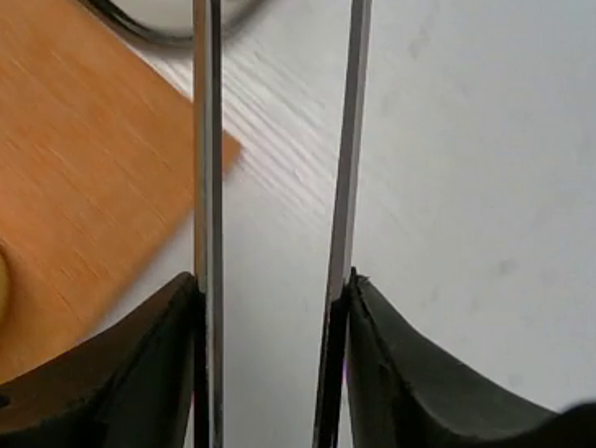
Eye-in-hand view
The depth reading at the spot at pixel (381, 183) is thirty-three centimetres.
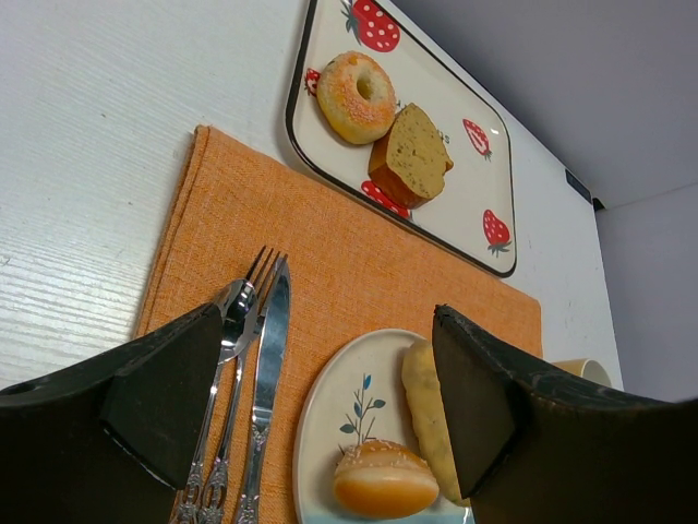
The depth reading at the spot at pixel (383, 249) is forty centimetres.
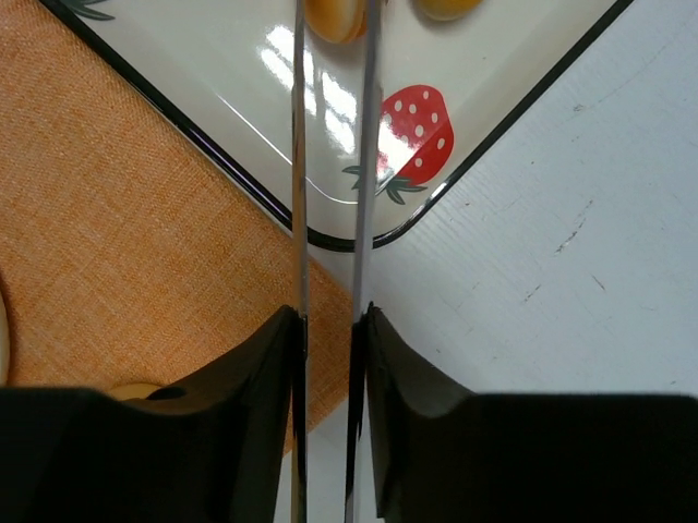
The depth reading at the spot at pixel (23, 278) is twenty-three centimetres.
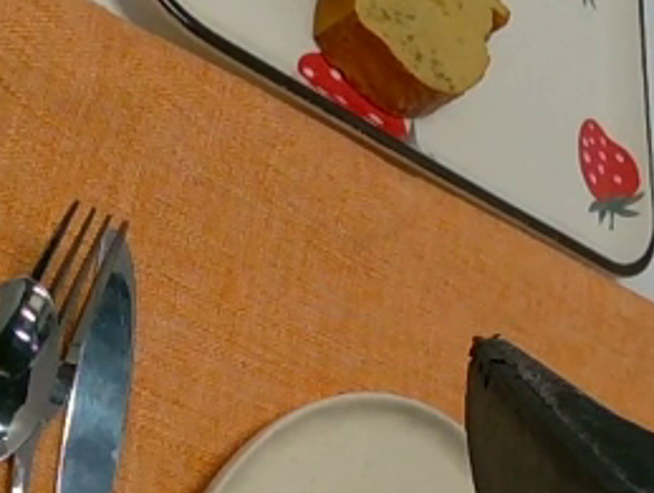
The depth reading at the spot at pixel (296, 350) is thirty-seven centimetres.
